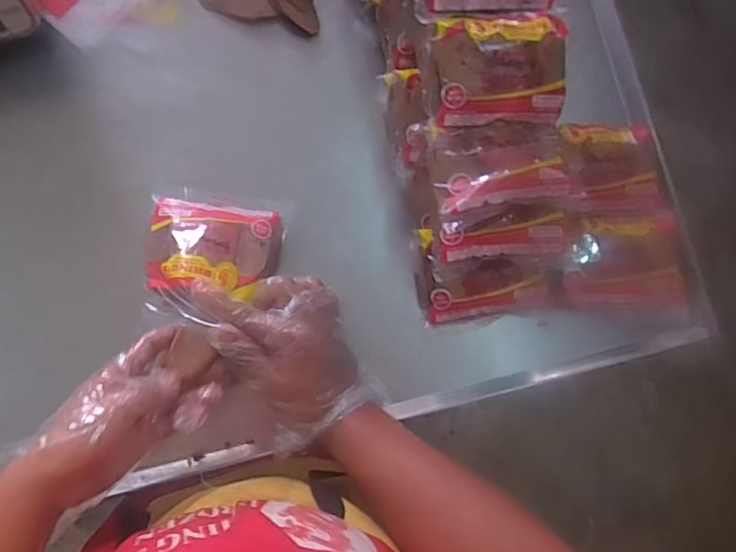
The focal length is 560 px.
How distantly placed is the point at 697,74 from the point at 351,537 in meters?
1.605

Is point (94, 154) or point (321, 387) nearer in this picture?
point (321, 387)

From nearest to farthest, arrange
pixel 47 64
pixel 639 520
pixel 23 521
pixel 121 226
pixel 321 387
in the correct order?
pixel 23 521 → pixel 321 387 → pixel 47 64 → pixel 121 226 → pixel 639 520

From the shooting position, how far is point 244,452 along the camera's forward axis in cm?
58.1

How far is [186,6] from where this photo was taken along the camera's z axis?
616 mm

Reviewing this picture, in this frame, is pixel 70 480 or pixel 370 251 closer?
pixel 70 480

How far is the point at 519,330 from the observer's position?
62.9 cm

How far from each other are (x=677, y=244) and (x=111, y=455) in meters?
0.590

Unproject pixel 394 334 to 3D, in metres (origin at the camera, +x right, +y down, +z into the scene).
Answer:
(0.029, 0.065, 0.638)

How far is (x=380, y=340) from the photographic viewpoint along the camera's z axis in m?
0.640

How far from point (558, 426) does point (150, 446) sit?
1106 mm

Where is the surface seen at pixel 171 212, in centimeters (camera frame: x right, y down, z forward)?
(-20.6, -6.6, 57.8)

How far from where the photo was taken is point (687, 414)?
1.490 m

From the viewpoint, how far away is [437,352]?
634 millimetres

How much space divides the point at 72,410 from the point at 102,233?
0.276m

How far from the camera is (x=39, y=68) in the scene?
1.949 ft

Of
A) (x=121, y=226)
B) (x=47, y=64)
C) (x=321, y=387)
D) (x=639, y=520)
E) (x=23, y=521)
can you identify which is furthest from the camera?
(x=639, y=520)

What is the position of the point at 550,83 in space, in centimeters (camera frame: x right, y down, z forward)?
(16.4, -17.5, 52.0)

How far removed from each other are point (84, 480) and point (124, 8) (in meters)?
0.495

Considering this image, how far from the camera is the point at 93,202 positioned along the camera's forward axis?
2.147ft

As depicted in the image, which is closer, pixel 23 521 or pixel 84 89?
pixel 23 521

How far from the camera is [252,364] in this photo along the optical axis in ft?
1.687

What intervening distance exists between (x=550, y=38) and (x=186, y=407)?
0.468 meters
